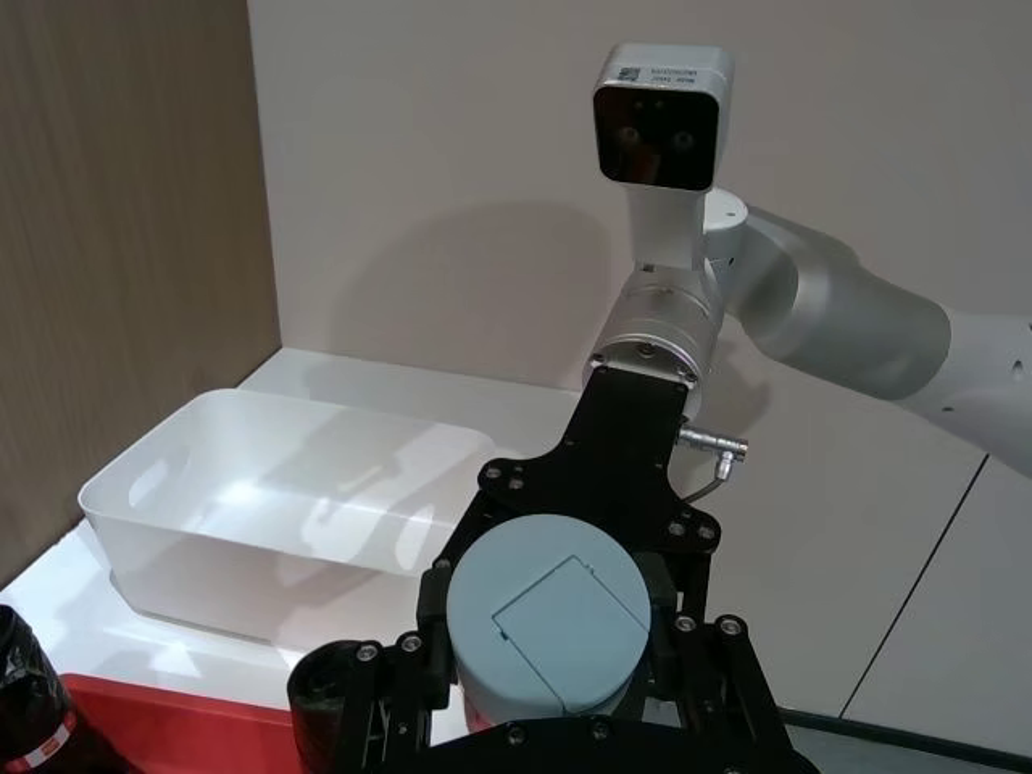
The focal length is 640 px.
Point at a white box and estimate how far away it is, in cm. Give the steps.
Location: (278, 520)
Endpoints: (258, 637), (299, 401)
Size in the image = √((299 − 258)² + (637 − 401)²) = 240 px
Real size ≈ 22.6 cm
Distance from the camera = focal length × real size ÷ size in the image = 640 × 22.6 ÷ 240 = 60.3 cm
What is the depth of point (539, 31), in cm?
73.0
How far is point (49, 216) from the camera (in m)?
0.535
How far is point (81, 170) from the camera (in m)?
0.559
